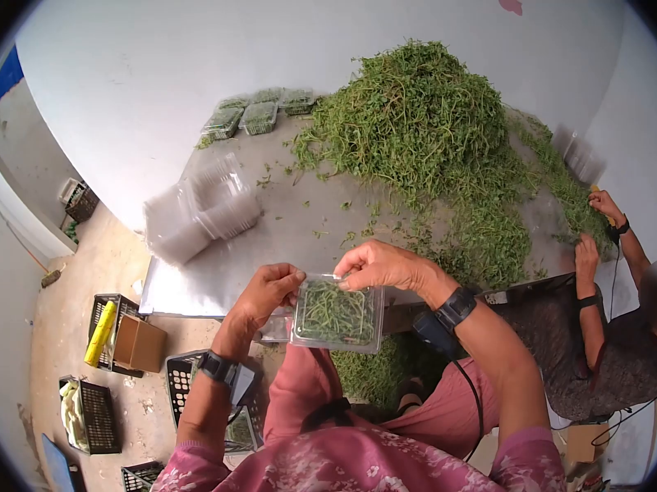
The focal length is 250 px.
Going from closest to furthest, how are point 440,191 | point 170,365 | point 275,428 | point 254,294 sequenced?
point 254,294 → point 275,428 → point 440,191 → point 170,365

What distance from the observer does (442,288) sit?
0.301 meters

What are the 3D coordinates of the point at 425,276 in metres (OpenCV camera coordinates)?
(0.126, 0.040, 0.310)

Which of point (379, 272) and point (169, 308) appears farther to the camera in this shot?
point (169, 308)

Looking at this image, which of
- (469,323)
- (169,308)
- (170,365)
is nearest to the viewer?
(469,323)

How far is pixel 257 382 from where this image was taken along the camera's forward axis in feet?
3.273

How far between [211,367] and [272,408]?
204mm

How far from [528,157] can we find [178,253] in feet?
3.512

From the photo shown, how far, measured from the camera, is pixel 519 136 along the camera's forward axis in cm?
70.6

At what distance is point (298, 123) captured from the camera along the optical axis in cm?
73.3

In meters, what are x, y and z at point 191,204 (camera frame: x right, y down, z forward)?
(-0.266, -0.082, 0.433)

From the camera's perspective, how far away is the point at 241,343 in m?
0.327

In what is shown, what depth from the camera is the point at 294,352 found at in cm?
52.7

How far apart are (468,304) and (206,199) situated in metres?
0.519

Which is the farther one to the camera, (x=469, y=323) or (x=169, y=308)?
(x=169, y=308)

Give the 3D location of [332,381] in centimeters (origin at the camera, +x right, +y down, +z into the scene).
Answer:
(0.8, 29.8, 49.8)

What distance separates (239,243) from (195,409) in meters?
0.343

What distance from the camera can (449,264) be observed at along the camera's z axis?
0.437m

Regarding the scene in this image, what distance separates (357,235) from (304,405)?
0.359m

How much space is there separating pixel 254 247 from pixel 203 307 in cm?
16.0

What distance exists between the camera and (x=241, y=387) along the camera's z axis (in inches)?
11.38

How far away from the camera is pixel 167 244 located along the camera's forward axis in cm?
40.7

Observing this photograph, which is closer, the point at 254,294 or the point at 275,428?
the point at 254,294
